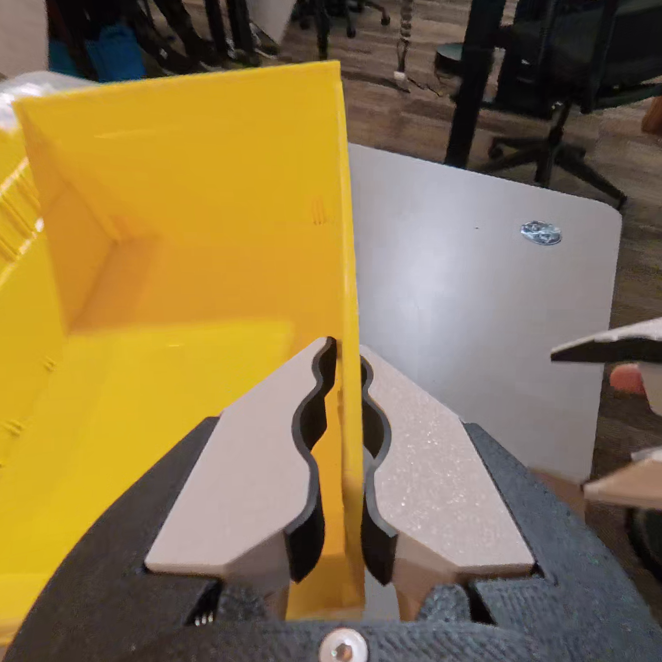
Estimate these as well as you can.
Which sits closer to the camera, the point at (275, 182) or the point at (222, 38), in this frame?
The point at (275, 182).

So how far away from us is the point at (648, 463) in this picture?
5.2 inches.

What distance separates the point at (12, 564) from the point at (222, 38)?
130.8 inches.

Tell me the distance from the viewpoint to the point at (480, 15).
51.3 inches.

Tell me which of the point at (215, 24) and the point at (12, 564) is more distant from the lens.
The point at (215, 24).

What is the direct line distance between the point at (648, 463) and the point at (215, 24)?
132.3 inches.

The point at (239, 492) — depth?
2.9 inches.

